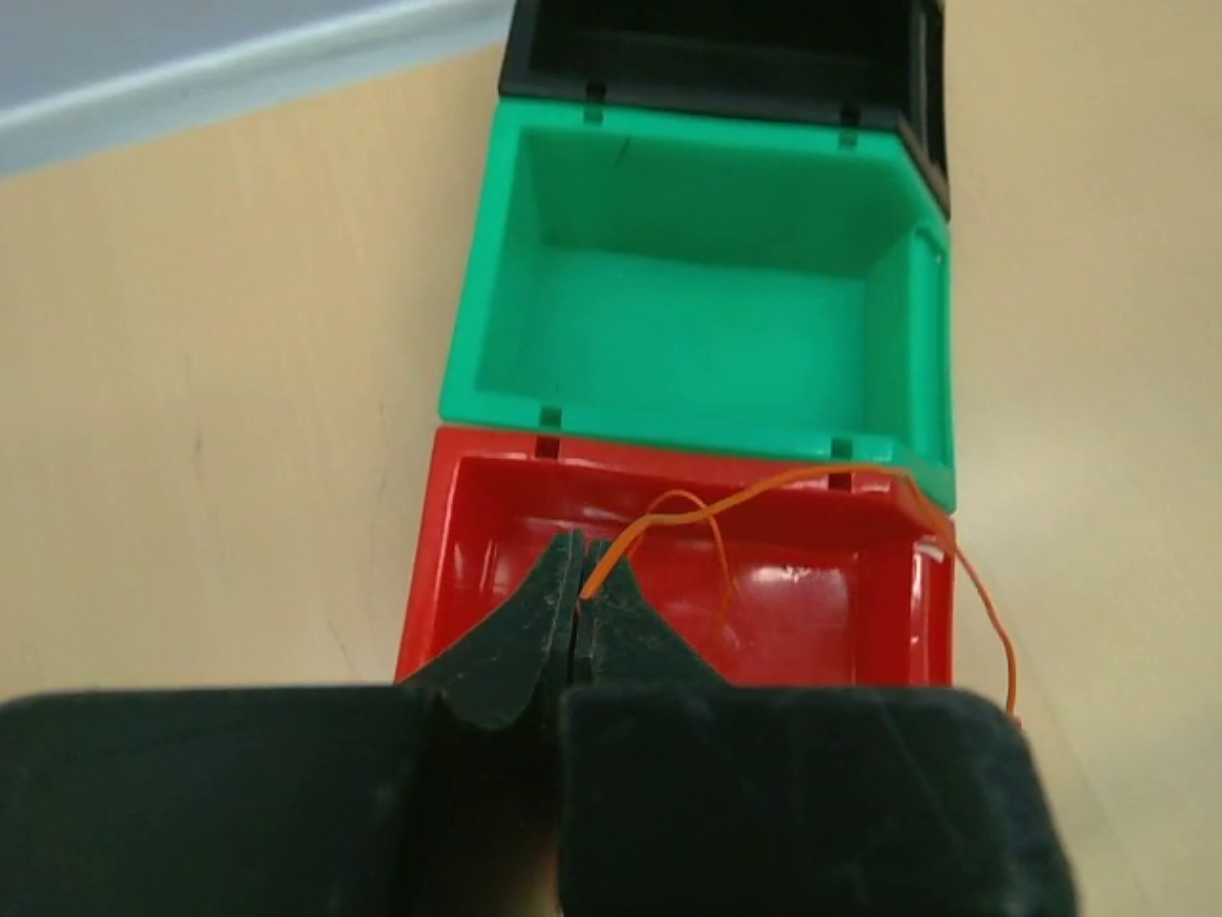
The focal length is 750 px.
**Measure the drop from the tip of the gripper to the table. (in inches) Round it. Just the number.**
6

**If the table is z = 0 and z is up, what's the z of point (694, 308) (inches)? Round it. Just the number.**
0

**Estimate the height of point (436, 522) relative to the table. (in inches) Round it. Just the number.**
3

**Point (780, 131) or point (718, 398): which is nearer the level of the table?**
point (718, 398)

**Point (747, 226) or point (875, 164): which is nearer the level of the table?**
point (747, 226)

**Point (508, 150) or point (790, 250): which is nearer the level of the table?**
point (790, 250)

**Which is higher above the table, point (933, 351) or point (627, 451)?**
point (627, 451)

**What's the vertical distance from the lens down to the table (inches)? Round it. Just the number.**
12

